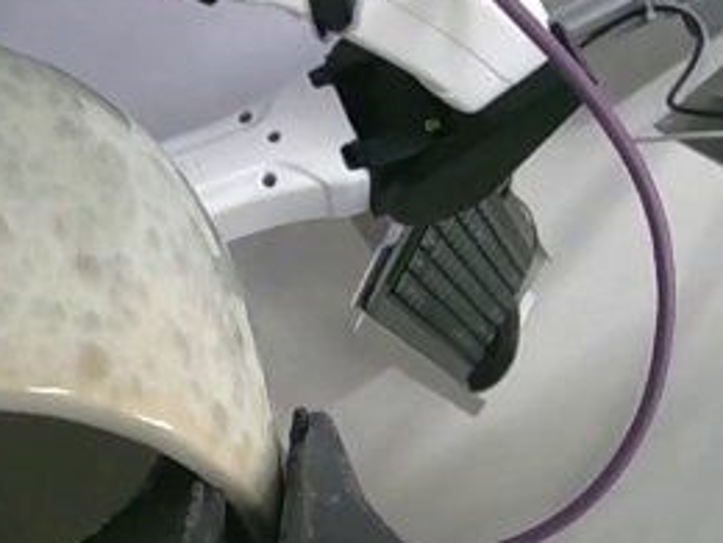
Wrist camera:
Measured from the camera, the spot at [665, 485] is 1612 millimetres away.
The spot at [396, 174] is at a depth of 520 millimetres.
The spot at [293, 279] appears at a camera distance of 1111 millimetres.
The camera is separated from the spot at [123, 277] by 112 millimetres.
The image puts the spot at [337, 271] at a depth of 1121 millimetres.
